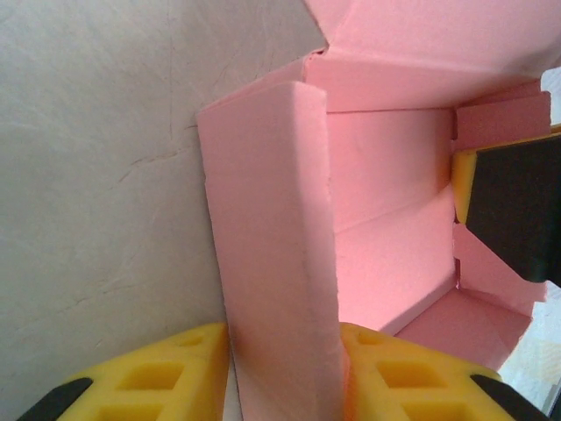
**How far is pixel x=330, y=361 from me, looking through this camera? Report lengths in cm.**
about 6.5 centimeters

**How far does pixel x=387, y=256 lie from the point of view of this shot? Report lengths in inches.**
about 5.7 inches

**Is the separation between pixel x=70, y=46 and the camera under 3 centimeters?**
nope

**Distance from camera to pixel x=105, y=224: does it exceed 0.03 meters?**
yep

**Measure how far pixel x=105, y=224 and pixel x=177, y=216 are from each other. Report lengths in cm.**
about 1.7 centimeters

